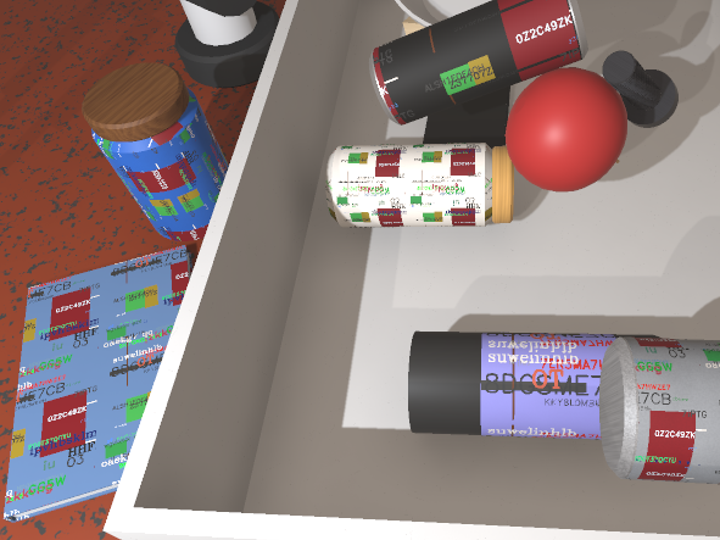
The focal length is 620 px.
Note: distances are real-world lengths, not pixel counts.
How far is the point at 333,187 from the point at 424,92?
0.094 m

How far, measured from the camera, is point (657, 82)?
1.360ft

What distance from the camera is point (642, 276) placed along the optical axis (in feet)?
1.373

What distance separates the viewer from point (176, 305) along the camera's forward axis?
18.31 inches

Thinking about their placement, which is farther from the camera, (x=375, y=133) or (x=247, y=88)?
(x=247, y=88)

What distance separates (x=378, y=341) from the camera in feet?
1.396

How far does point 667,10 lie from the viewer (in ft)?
1.929

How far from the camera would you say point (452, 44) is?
15.08 inches

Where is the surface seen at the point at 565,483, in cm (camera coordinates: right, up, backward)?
(11.9, -12.3, -34.7)

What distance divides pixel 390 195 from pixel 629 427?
238 mm

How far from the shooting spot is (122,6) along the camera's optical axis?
0.750m

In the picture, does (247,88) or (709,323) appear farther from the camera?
(247,88)

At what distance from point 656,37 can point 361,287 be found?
0.379 m

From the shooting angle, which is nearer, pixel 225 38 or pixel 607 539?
pixel 607 539

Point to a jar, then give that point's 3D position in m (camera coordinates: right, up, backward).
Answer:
(420, 185), at (0.043, 0.058, -0.433)

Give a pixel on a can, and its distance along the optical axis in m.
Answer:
(480, 50), 0.378 m

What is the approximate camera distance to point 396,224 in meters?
0.459

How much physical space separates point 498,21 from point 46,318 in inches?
14.80

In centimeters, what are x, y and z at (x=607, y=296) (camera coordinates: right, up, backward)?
(17.0, -1.8, -41.4)
